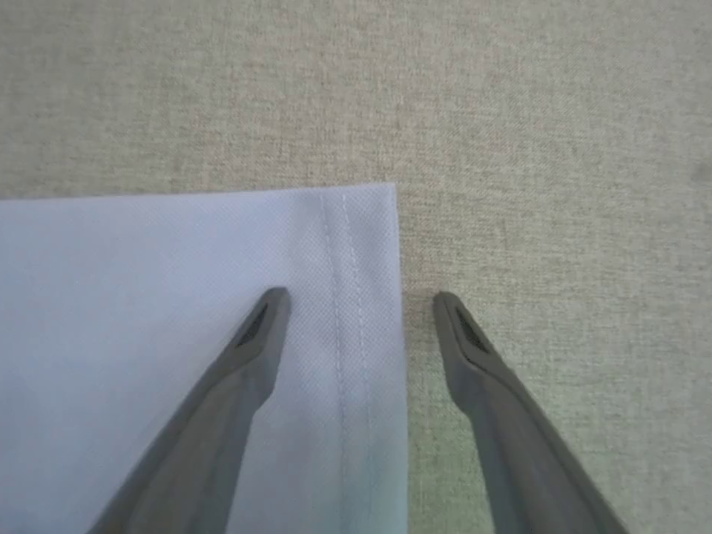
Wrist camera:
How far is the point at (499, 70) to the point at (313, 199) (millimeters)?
about 84 mm

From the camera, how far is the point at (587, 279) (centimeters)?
about 12.2 cm

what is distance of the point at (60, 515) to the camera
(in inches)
about 4.0 in

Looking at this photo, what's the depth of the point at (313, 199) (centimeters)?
about 11.8 cm

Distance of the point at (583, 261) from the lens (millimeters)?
about 123 mm

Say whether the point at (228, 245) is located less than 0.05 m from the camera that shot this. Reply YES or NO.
NO

